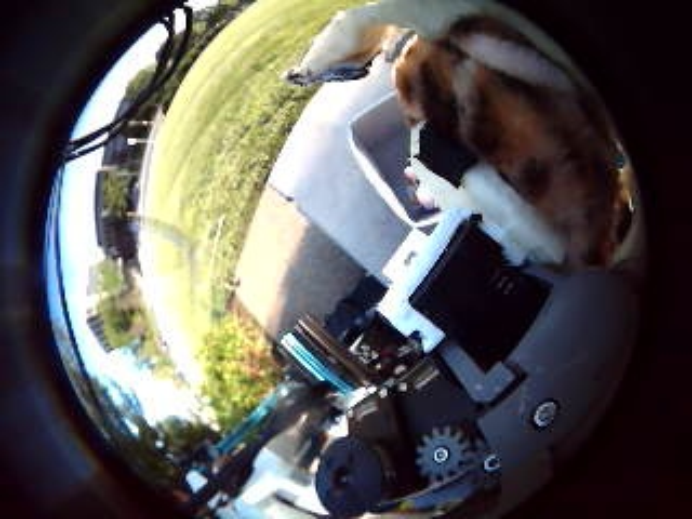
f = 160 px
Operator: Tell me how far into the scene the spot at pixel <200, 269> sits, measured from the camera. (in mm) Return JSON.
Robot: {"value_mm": 2087}
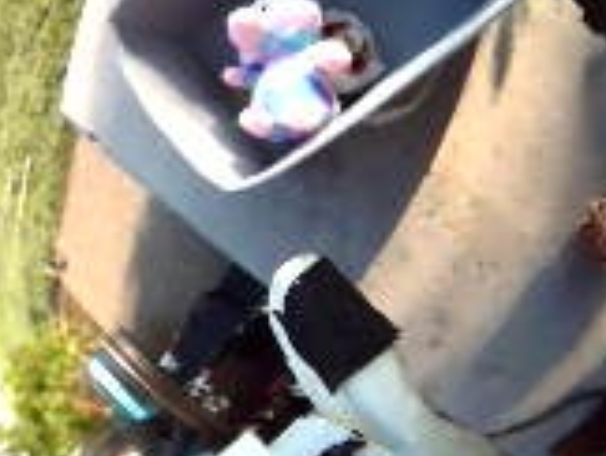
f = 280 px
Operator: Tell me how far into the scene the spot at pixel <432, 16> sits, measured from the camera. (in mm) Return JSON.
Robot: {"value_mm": 265}
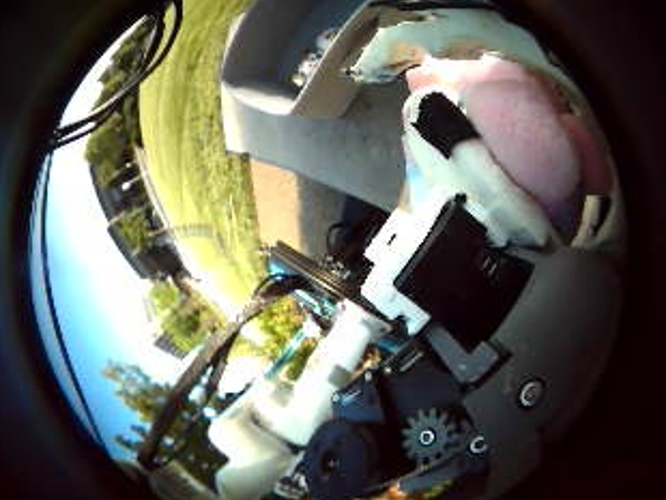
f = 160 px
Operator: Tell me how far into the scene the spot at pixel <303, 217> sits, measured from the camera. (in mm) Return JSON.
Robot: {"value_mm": 1373}
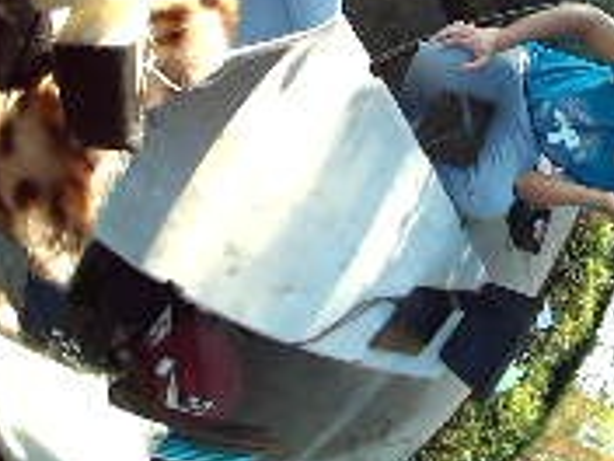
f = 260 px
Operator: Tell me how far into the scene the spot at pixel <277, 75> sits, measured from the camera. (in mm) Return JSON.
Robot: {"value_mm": 409}
